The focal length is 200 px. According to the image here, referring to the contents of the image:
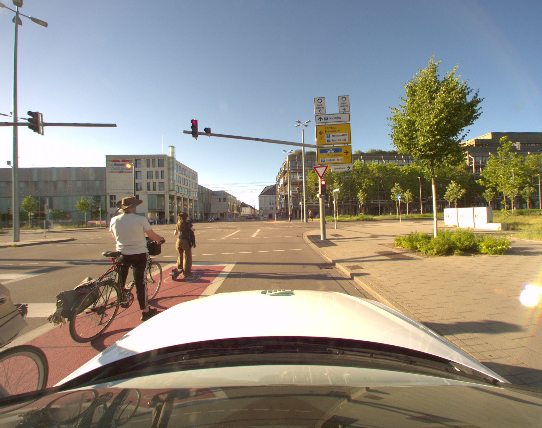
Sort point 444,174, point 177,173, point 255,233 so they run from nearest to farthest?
point 255,233 → point 444,174 → point 177,173

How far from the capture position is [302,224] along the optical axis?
977 inches

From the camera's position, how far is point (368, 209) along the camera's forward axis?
72638 mm

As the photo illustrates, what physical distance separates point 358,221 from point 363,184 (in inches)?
1132

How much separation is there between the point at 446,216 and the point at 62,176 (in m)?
88.1

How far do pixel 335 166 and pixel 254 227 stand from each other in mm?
14043

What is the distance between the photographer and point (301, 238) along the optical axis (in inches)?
476

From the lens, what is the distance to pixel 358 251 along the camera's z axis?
24.5 ft

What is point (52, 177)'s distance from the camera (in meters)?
59.2

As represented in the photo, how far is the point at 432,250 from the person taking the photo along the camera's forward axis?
6219 mm

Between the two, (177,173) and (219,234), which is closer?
(219,234)

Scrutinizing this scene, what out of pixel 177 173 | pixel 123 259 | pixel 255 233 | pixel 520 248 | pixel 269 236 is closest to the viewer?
pixel 123 259

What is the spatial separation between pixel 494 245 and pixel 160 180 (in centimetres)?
7003

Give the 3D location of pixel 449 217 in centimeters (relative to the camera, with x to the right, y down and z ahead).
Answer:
(1378, 34, 1600)

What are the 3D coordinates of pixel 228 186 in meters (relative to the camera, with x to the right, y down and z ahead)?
(-8.46, -4.64, 36.80)

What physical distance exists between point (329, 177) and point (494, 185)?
3936cm

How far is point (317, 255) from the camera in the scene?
290 inches

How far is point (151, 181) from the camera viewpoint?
2416 inches

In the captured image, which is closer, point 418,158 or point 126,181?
point 418,158

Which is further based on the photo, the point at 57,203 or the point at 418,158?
the point at 57,203

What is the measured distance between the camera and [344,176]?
59788 mm

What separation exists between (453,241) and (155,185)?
69.6 metres

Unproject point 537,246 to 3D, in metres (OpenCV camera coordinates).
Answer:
(8.34, 1.05, 6.43)
